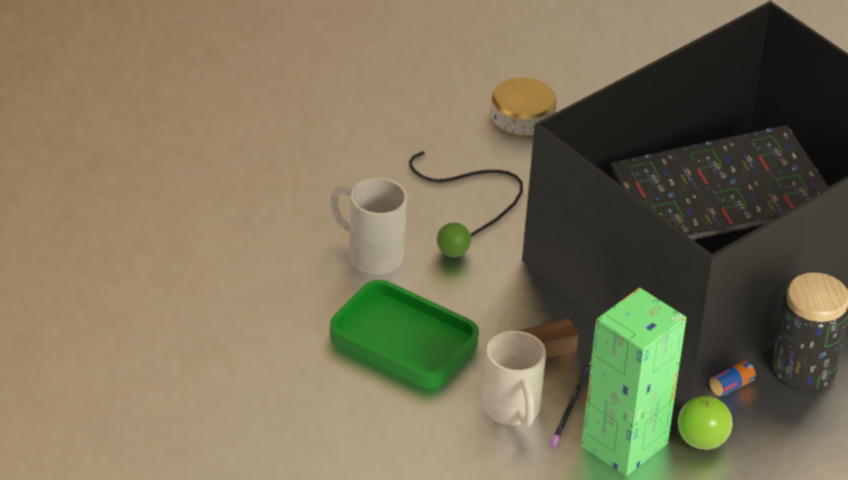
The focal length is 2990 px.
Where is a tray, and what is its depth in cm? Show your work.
Position in the image: (404, 333)
Edge pixels: (343, 305), (464, 361)
Span in pixels = √((464 − 343)² + (361 − 305)²) = 133 px
Real span ≈ 16.7 cm
Distance from the camera = focal length × real span / span in pixels = 2990 × 16.7 / 133 = 375.4 cm
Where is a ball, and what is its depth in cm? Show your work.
Position in the image: (453, 239)
Edge pixels: (442, 252), (465, 228)
Span in pixels = √((465 − 442)² + (252 − 228)²) = 33 px
Real span ≈ 4.1 cm
Distance from the camera = focal length × real span / span in pixels = 2990 × 4.1 / 33 = 371.5 cm
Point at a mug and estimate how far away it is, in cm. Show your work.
Position in the image: (374, 224)
Edge pixels: (368, 179), (368, 272)
Span in pixels = 272 − 179 = 93 px
Real span ≈ 11.4 cm
Distance from the camera = focal length × real span / span in pixels = 2990 × 11.4 / 93 = 366.5 cm
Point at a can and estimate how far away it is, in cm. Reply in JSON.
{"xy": [521, 104], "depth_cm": 387.2}
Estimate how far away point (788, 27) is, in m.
3.744
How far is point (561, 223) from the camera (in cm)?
359.7
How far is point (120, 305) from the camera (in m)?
3.605
